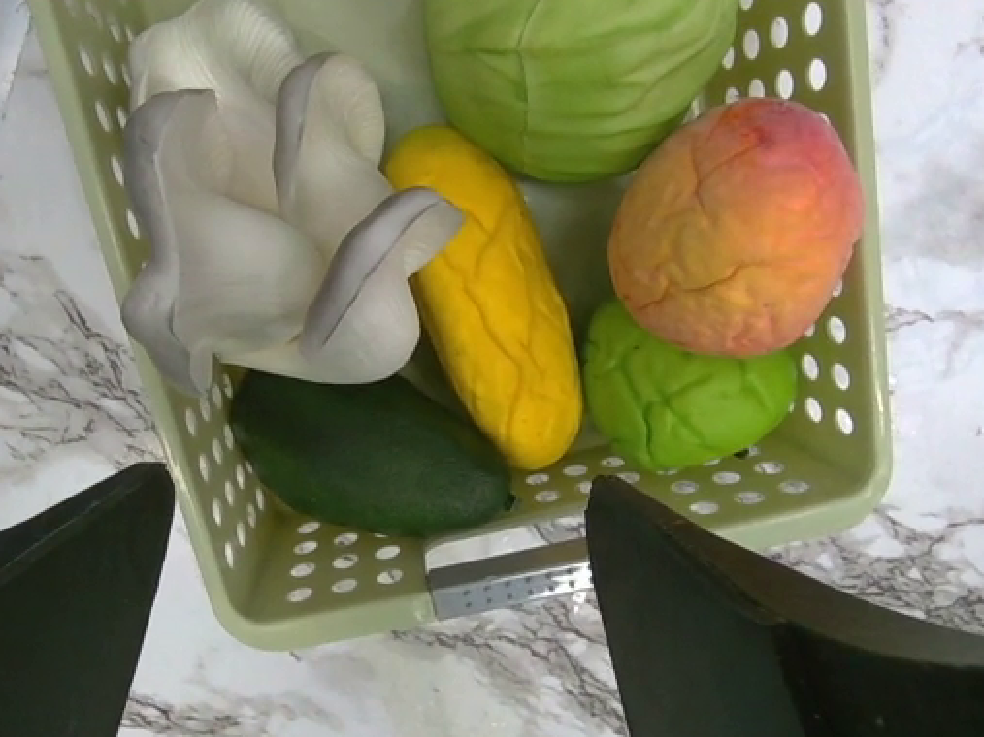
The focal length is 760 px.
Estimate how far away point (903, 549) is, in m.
0.324
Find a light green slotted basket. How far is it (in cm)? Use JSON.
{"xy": [294, 582], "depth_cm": 25.0}
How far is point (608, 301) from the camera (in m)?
0.260
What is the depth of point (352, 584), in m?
0.245
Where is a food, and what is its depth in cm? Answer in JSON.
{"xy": [738, 220], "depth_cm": 18.4}
